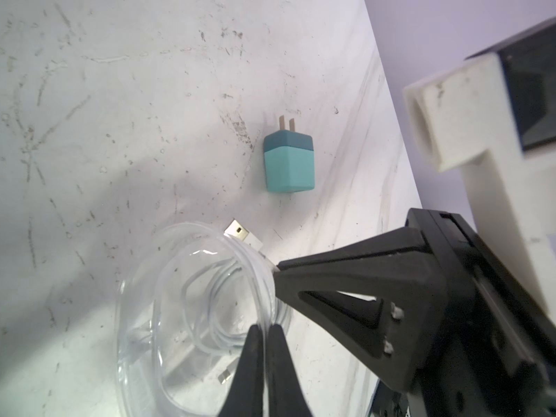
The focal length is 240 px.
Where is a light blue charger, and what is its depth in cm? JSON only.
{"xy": [287, 162], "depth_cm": 18.9}
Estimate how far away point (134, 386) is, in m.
0.13
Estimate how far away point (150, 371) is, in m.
0.14
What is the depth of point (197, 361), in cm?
15.2
